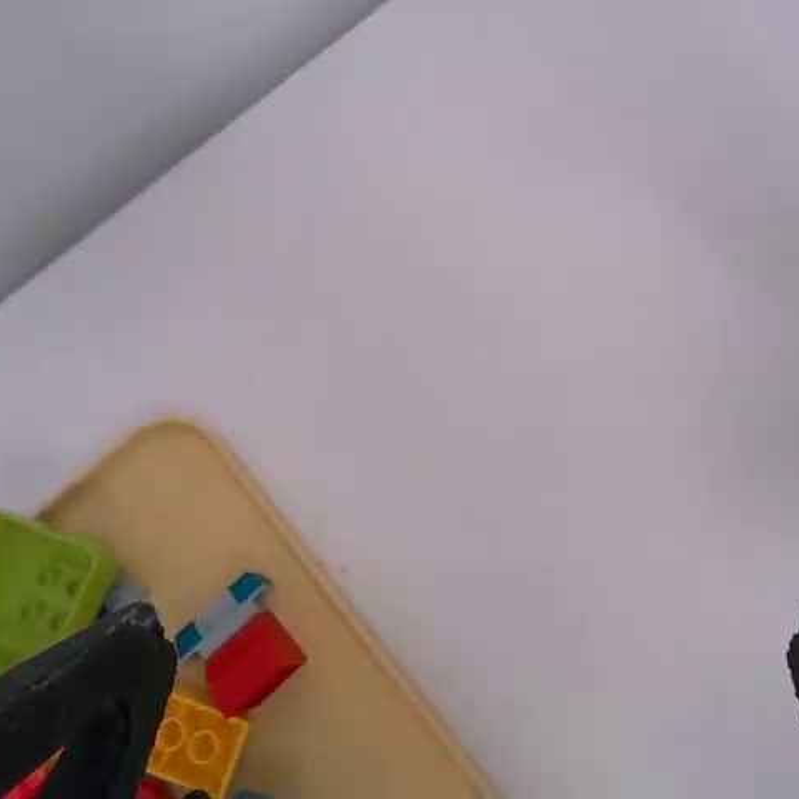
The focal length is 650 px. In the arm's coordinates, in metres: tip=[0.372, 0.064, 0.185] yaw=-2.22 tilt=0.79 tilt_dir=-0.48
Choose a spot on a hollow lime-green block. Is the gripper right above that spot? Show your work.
Hollow lime-green block: pixel (22, 590)
Going straight down, the gripper lands at: (558, 628)
Gap right in the image ≈ -0.248 m
Gap up in the image ≈ 0.018 m
Image right, in the arm's axes = (cos(yaw), sin(yaw)) = (cos(-2.22), sin(-2.22)) = (-0.605, -0.797)
Image up, in the arm's axes = (-sin(yaw), cos(yaw)) = (0.797, -0.605)
Move = gap right · image right + gap up · image up = -0.248 · (-0.605, -0.797) + 0.018 · (0.797, -0.605) = (0.164, 0.187) m
New position = tip + move = (0.372, 0.064) + (0.164, 0.187) = (0.536, 0.251) m
Length of the move = √(0.164² + 0.187²) = 0.249 m
Lined up (within 0.02 m)? 0.249 ≥ 0.02, so no
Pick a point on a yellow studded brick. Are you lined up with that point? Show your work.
Yellow studded brick: pixel (197, 743)
Going straight down, the gripper lands at: (558, 628)
Gap right in the image ≈ -0.156 m
Gap up in the image ≈ -0.046 m
Image right, in the arm's axes = (cos(yaw), sin(yaw)) = (cos(-2.22), sin(-2.22)) = (-0.605, -0.797)
Image up, in the arm's axes = (-sin(yaw), cos(yaw)) = (0.797, -0.605)
Move = gap right · image right + gap up · image up = -0.156 · (-0.605, -0.797) + (-0.046) · (0.797, -0.605) = (0.058, 0.152) m
New position = tip + move = (0.372, 0.064) + (0.058, 0.152) = (0.430, 0.216) m
Length of the move = √(0.058² + 0.152²) = 0.163 m
Lined up (within 0.02 m)? 0.163 ≥ 0.02, so no
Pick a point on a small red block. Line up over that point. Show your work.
Small red block: pixel (257, 661)
Going straight down, the gripper lands at: (558, 628)
Gap right in the image ≈ -0.130 m
Gap up in the image ≈ -0.013 m
Image right, in the arm's axes = (cos(yaw), sin(yaw)) = (cos(-2.22), sin(-2.22)) = (-0.605, -0.797)
Image up, in the arm's axes = (-sin(yaw), cos(yaw)) = (0.797, -0.605)
Move = gap right · image right + gap up · image up = -0.130 · (-0.605, -0.797) + (-0.013) · (0.797, -0.605) = (0.068, 0.111) m
New position = tip + move = (0.372, 0.064) + (0.068, 0.111) = (0.440, 0.175) m
Length of the move = √(0.068² + 0.111²) = 0.130 m
Lined up before moving (within 0.02 m)? 0.130 ≥ 0.02, so no
